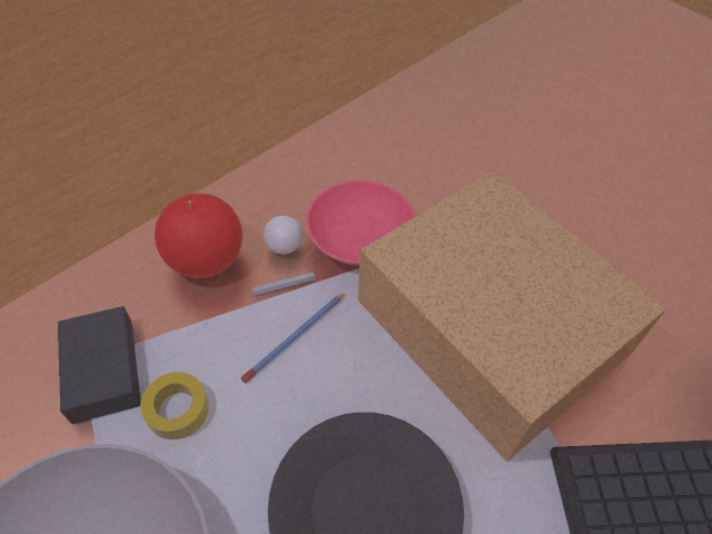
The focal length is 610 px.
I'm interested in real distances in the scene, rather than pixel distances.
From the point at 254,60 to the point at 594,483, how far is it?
84.91 inches

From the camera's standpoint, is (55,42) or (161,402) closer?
(161,402)

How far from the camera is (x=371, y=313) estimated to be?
0.589m

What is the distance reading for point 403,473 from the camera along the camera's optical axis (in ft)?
1.631

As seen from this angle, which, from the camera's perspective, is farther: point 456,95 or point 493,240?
point 456,95

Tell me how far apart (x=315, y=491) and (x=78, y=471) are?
0.598ft

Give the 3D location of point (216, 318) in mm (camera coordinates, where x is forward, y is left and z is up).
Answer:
(585, 134, -49)

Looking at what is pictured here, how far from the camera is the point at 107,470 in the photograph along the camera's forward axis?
471mm

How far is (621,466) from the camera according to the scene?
49.1 cm

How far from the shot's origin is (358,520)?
1.558ft

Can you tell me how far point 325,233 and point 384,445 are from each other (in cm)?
23.5

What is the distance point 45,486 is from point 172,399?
11.6cm

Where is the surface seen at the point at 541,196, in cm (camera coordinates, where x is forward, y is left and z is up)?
(69.2, -21.0, 8.0)

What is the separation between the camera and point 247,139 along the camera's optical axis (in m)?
2.065

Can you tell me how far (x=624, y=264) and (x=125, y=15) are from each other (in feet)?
8.019

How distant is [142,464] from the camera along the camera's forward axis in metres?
0.464

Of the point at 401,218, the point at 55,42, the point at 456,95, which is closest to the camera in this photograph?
the point at 401,218

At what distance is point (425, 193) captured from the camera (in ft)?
2.269

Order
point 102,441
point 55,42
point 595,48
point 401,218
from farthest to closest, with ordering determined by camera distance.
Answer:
point 55,42, point 595,48, point 401,218, point 102,441

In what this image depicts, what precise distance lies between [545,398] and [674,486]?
0.137 meters

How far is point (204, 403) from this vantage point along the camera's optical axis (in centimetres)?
51.3

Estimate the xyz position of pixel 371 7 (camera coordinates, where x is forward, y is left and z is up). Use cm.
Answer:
(256.7, -6.3, 109.0)
